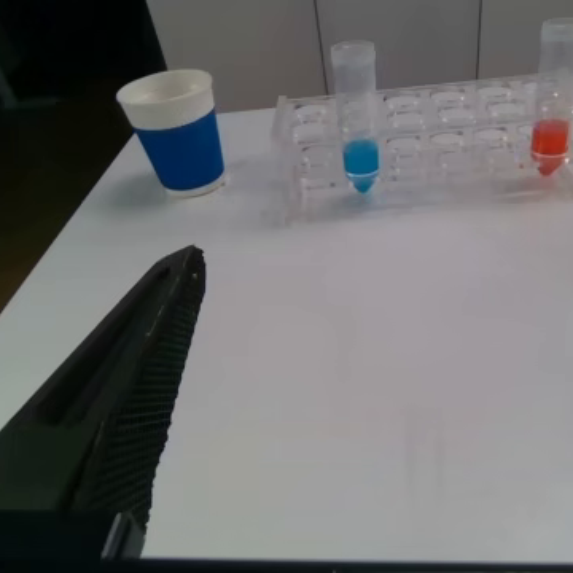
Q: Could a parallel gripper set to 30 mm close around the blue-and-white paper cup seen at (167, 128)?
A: no
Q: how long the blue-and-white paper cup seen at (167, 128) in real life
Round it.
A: 0.11 m
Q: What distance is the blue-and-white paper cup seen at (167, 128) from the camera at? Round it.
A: 0.41 m
